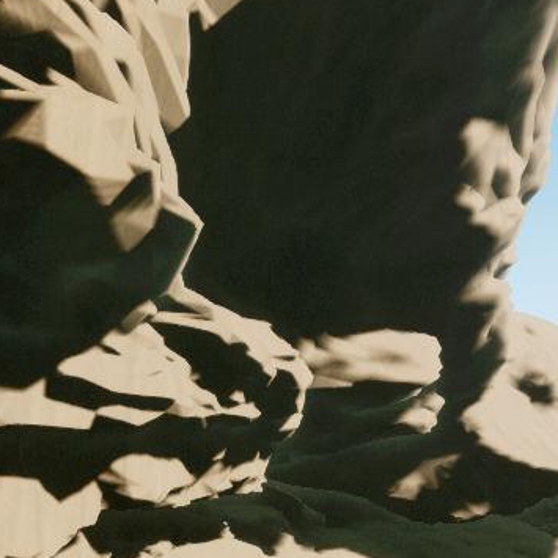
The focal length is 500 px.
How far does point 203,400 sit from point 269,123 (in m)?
12.1

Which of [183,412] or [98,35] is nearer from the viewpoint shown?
[98,35]

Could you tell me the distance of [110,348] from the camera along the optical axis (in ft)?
42.8

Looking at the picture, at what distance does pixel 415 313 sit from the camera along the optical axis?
2667 cm

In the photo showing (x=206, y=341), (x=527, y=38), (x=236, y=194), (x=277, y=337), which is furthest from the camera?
(x=527, y=38)

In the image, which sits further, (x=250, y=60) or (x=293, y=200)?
(x=293, y=200)

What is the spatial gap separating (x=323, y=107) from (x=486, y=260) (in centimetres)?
1189

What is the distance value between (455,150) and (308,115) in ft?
23.7

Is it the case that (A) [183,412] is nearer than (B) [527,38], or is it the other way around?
(A) [183,412]

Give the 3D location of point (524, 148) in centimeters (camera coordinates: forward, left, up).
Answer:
(2878, -1213, 652)

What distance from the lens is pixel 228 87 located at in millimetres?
18984

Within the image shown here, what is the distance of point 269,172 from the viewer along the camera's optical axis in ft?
73.0

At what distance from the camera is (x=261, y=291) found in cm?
2306

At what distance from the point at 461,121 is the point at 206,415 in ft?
59.4

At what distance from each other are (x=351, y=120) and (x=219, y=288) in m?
9.18

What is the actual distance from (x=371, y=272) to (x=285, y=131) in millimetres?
8463

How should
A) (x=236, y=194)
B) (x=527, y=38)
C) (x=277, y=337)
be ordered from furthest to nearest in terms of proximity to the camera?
(x=527, y=38) → (x=236, y=194) → (x=277, y=337)

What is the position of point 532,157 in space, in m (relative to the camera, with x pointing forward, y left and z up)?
(29.40, -12.78, 6.15)

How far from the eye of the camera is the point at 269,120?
21.3 m

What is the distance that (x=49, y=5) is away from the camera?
8266mm

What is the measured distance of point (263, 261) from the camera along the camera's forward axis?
945 inches

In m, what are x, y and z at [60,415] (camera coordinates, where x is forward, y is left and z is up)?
(10.63, 4.99, -3.13)

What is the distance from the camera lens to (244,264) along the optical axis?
23.2 meters
